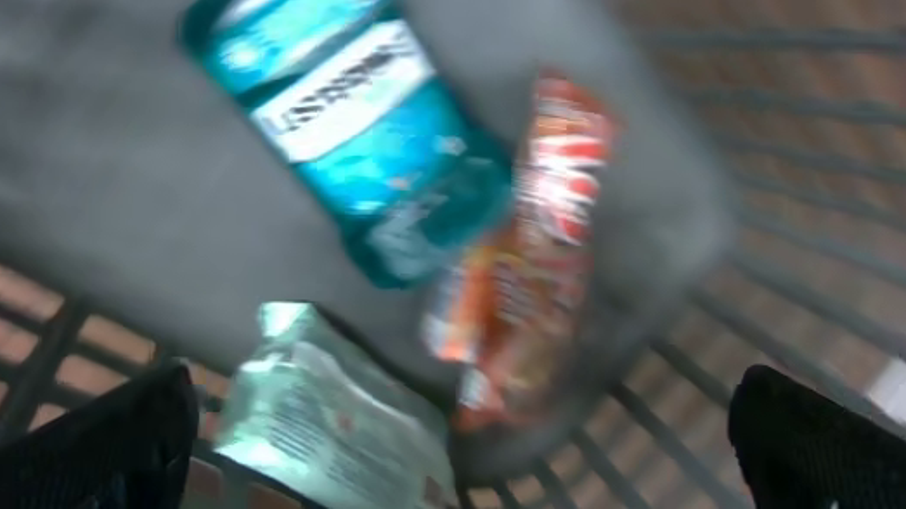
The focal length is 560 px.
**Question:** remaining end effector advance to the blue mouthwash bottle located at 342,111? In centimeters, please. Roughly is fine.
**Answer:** 12 centimeters

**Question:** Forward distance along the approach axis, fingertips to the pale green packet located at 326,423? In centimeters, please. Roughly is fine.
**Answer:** 9 centimeters

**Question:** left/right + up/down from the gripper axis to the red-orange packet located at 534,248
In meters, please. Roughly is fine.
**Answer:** Right by 0.03 meters and down by 0.05 meters

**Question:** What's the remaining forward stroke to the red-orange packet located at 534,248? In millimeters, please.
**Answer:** 138 millimeters

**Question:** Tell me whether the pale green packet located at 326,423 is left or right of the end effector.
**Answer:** Left

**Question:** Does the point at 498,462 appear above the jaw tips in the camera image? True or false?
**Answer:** False

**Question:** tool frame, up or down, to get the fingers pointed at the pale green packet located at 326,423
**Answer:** Down

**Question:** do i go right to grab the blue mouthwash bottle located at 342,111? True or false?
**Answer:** False

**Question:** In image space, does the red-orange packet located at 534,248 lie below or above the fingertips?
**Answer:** Above

